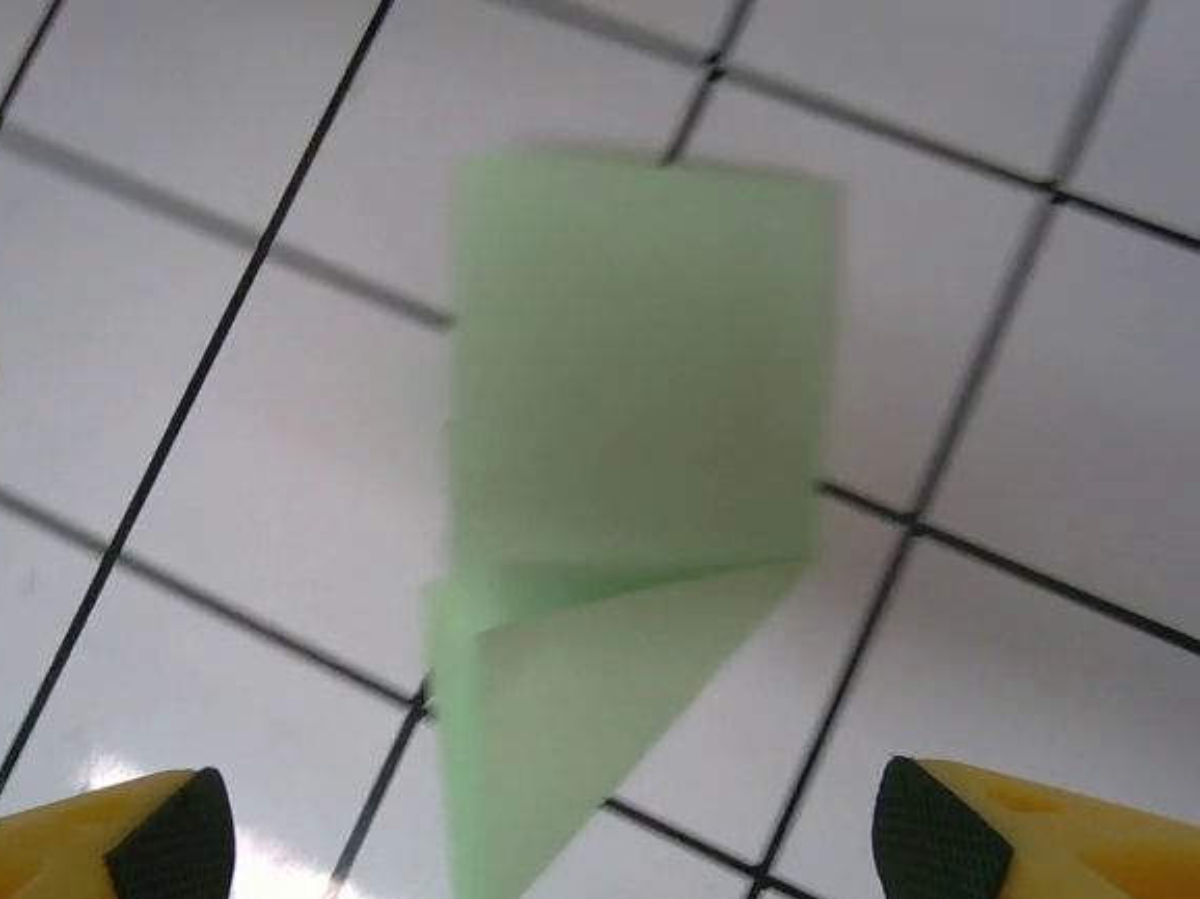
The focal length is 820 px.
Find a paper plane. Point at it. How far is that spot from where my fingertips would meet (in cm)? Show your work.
Where the fingertips would meet: pixel (553, 809), depth: about 9.3 cm
Paper plane: pixel (619, 499), depth: about 22.4 cm
Forward = object depth - fingertip depth = 22.4 - 9.3 = 13.1 cm
Right of the fingertips: about 2.1 cm
Down from the fingertips: about -3.7 cm
Distance = sqrt(forward^2 + right^2 + down^2) = sqrt(13.1^2 + 2.1^2 + (-3.7)^2) = 13.8 cm
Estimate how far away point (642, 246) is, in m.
0.231
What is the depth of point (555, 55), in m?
0.240
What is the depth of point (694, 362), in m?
0.226
